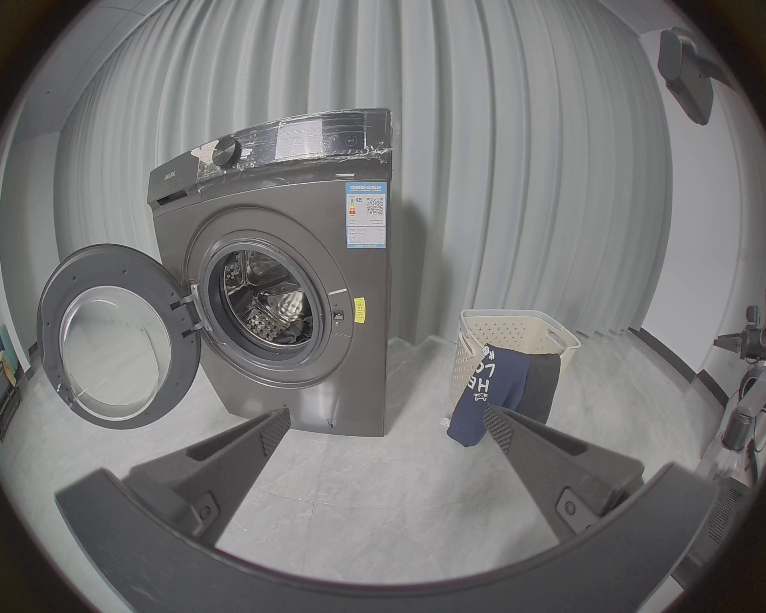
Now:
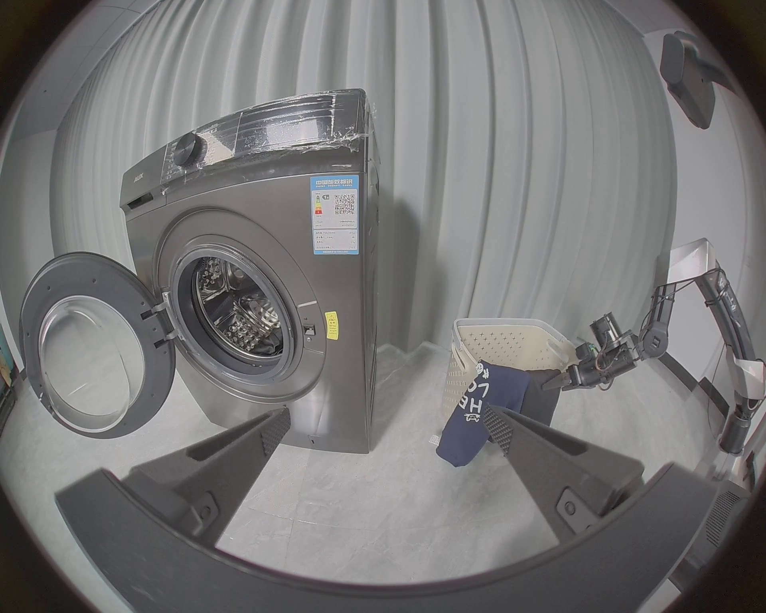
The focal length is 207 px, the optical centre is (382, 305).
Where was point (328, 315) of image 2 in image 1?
[357, 301]
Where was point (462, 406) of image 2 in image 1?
[471, 386]
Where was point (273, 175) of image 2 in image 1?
[312, 179]
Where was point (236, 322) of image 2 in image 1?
[254, 316]
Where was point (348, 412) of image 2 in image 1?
[368, 393]
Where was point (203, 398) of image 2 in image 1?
[224, 388]
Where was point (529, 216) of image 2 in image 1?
[528, 215]
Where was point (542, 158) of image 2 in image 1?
[540, 161]
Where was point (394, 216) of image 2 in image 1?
[402, 216]
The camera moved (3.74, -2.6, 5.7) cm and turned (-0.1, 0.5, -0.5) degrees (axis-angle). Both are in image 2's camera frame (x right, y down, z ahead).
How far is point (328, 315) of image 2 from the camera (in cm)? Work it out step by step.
Match in image 1: (357, 301)
Lens distortion: small
With the camera's turn undone = (357, 301) rotated by (0.1, -0.5, 0.5) degrees = (355, 300)
Shift in x = 355 - 328 = 27 px
Pixels from centre = 355 - 382 = -27 px
Depth = (focal length · move right - pixels from centre · move ahead) / shift = (207 · 3.74 - (-27) · 5.7) / 27 = (774.18 - (-153.9)) / 27 = 928.08 / 27 = 34.4 cm
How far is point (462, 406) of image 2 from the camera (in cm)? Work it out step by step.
Match in image 1: (471, 386)
Lens distortion: too large to triangulate
Depth by eye ≈ 45.8 cm
